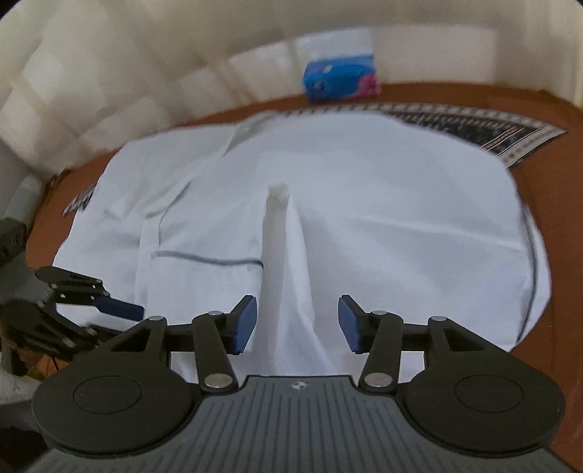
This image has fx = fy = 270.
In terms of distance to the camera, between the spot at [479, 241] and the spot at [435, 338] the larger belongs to the spot at [479, 241].
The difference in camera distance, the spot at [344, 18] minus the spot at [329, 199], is eighty-seven millimetres.
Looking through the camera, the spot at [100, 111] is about five hundred eighty-eight millimetres away.
